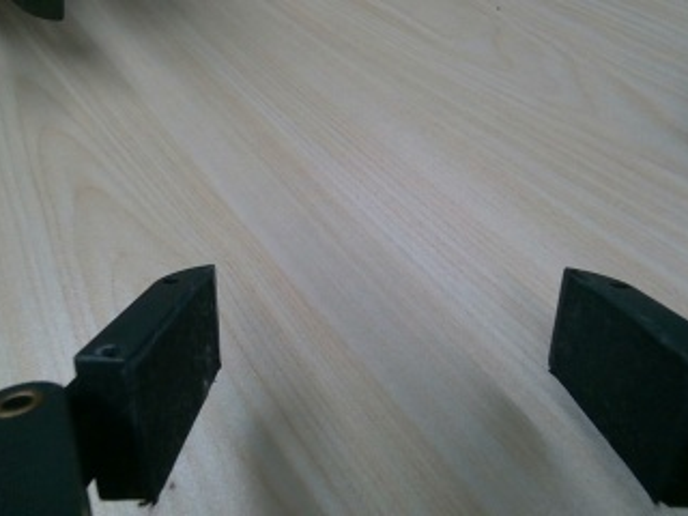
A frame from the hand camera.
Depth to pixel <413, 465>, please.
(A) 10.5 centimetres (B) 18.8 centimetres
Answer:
(A)
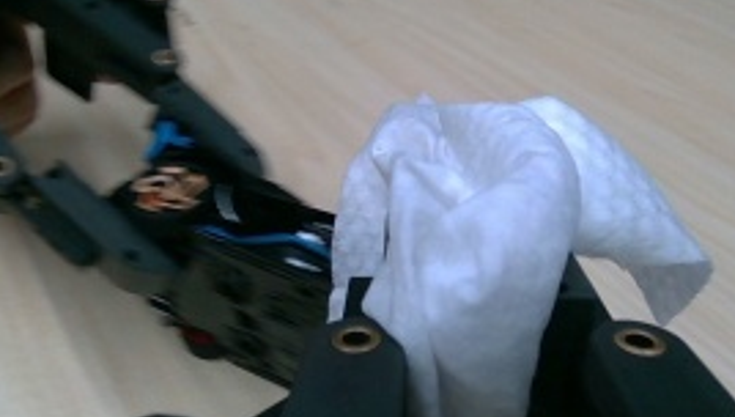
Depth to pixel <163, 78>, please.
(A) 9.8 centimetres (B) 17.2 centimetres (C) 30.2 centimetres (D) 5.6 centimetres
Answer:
(B)
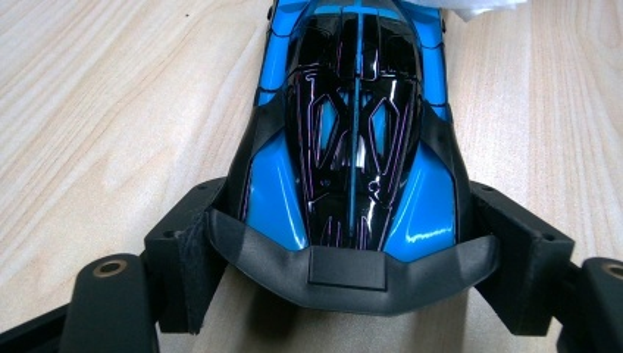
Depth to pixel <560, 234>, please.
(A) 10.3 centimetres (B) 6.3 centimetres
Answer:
(B)
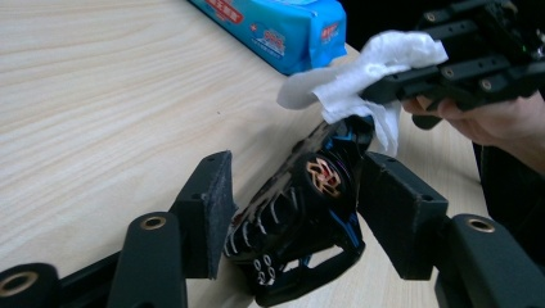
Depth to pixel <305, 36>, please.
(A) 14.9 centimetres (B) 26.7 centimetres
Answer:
(B)
